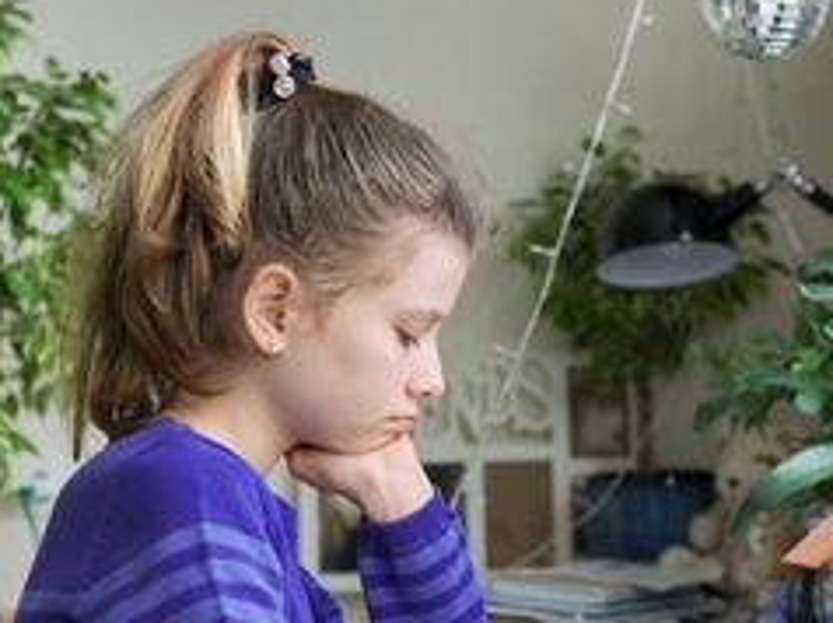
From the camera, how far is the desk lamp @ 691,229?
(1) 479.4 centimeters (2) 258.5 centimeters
(2) 258.5 centimeters
